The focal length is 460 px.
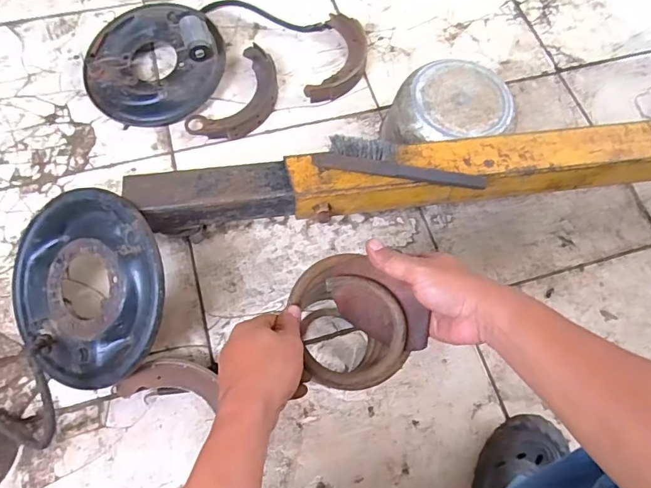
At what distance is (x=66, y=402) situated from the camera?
67.9cm

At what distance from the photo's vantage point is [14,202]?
0.796 meters

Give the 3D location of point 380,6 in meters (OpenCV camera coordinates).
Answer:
(0.120, -0.517, 1.008)

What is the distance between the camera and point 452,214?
2.705 ft

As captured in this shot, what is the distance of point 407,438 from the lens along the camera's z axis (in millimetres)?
675

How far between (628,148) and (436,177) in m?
0.309

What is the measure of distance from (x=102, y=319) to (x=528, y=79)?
90.6cm

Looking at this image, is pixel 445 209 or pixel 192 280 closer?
pixel 192 280

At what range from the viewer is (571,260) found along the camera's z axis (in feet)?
2.639

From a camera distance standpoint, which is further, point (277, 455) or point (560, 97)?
point (560, 97)

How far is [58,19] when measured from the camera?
94.2cm

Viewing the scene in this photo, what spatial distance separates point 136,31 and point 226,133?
0.276 metres

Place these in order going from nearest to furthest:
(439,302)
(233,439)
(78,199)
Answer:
1. (233,439)
2. (439,302)
3. (78,199)

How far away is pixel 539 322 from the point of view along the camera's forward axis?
34.6cm

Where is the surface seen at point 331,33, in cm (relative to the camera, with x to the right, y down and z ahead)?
(1.1, -43.8, 96.0)

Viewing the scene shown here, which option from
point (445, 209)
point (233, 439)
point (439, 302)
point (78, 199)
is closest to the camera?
point (233, 439)

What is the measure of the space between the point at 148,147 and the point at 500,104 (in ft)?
2.025

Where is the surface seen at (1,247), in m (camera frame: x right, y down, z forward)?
(-0.538, 0.006, 0.762)

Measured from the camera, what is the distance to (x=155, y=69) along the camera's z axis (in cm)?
91.1

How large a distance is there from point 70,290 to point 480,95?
2.413ft

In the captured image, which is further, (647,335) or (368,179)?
(647,335)

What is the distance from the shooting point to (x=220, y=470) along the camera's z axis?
0.279 metres

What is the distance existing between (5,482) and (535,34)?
4.037 ft
